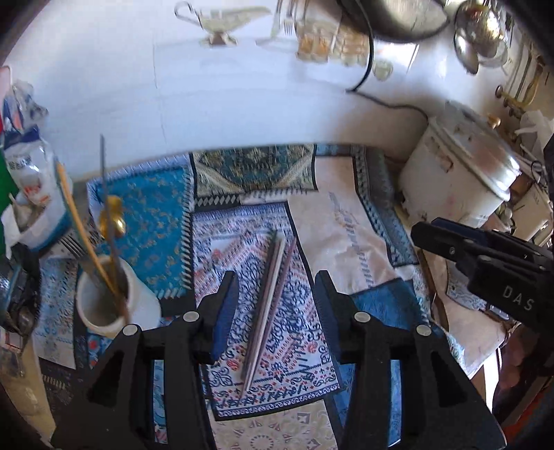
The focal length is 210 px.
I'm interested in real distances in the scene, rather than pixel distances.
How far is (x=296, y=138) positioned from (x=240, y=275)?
0.892 feet

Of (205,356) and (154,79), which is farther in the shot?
(154,79)

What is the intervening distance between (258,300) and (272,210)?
0.541 feet

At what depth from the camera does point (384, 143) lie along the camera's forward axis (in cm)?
43.3

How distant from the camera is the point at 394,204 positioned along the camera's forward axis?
443 mm

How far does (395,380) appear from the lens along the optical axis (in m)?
0.220

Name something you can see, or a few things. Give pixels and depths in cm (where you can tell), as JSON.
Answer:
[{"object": "gold spoon", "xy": [113, 216], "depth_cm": 17.3}, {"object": "white utensil cup", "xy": [104, 304], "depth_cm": 18.0}, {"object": "bowl", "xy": [30, 194]}]

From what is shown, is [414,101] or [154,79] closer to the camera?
[154,79]

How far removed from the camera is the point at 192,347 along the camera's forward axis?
0.205 ft

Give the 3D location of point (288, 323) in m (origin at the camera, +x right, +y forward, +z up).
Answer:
(0.015, 0.269, -0.137)

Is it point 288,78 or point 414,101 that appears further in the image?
point 414,101

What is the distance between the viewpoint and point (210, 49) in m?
0.218

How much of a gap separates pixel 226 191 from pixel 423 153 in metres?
0.404

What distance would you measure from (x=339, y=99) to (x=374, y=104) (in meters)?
0.080

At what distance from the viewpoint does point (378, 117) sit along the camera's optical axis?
0.372m

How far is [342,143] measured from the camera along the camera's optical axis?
418 mm

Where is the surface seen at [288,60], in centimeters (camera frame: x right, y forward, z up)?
(1.7, 25.8, 25.2)

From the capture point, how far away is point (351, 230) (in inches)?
14.84
